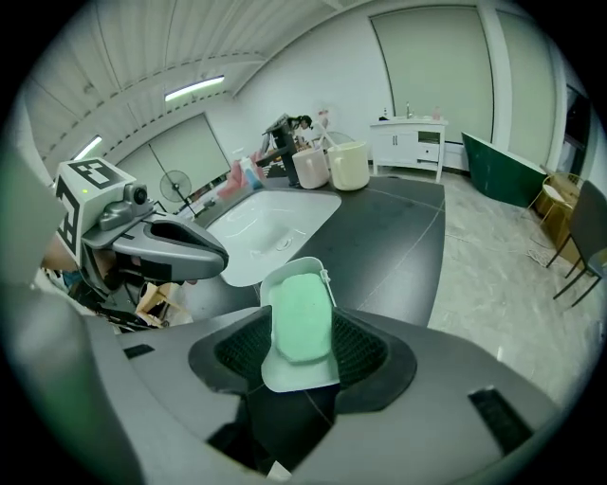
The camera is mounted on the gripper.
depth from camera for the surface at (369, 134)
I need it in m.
approximately 2.001 m

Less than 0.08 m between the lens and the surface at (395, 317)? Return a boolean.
false

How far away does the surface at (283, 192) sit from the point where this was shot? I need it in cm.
approximately 45.5 cm

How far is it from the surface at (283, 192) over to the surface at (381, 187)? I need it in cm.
approximately 29.8 cm

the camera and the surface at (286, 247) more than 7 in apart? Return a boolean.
true

